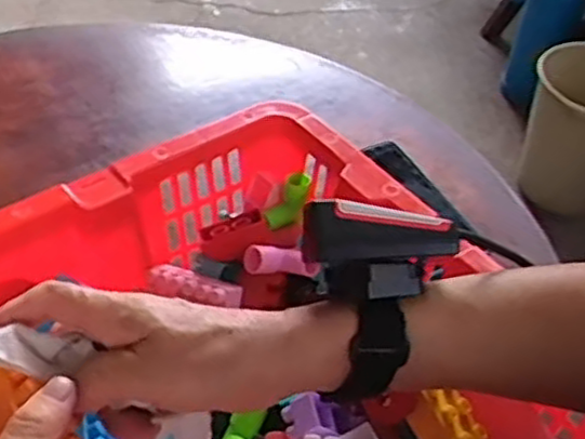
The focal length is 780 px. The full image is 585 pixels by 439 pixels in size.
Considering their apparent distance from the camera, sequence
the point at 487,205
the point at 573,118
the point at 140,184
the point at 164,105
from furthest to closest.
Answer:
the point at 573,118 → the point at 164,105 → the point at 487,205 → the point at 140,184

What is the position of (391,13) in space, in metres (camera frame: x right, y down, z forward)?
(0.235, -0.487, 1.852)

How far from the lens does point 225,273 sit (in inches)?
21.01

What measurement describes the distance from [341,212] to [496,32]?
4.835 feet

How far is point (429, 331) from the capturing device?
37.6 centimetres

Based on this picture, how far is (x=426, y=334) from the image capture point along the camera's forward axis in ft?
1.234

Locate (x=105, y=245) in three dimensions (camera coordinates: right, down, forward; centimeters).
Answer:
(-12.1, 1.7, 50.8)

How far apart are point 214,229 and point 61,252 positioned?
10.3cm

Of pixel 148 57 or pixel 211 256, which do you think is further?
pixel 148 57

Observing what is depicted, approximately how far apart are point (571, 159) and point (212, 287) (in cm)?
98.1

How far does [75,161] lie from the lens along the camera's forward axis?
2.432 ft

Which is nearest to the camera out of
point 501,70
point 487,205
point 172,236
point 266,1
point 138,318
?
point 138,318

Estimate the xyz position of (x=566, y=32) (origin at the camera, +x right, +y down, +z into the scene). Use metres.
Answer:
(0.558, -0.381, 1.592)

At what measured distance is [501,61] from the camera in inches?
67.09

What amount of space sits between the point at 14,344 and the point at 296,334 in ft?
0.430

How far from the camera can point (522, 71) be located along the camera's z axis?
148.1 cm

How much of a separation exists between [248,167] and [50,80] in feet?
1.160

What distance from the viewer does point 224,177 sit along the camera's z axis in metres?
0.561

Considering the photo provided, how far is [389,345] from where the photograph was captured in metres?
0.362

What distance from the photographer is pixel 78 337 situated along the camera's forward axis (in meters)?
0.372

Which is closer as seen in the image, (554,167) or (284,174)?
(284,174)

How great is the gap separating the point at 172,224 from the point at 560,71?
973 millimetres

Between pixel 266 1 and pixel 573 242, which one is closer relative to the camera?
pixel 573 242
